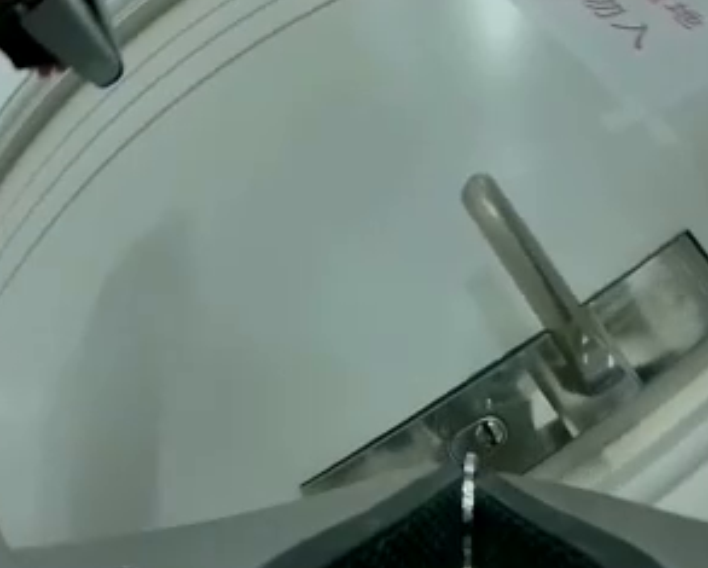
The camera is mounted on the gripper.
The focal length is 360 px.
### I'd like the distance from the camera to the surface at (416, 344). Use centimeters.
24.9 centimeters

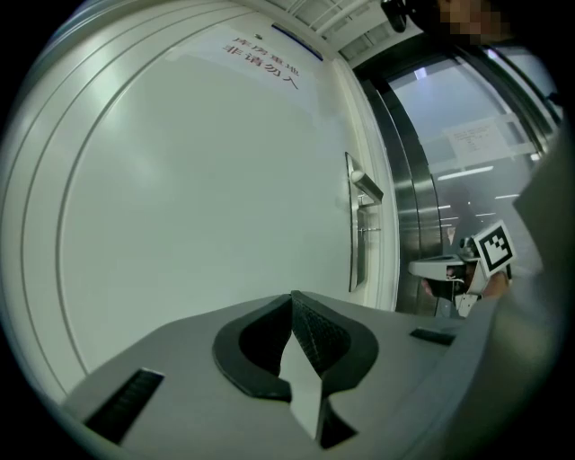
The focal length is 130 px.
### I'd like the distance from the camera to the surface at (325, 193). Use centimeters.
23.7 centimeters

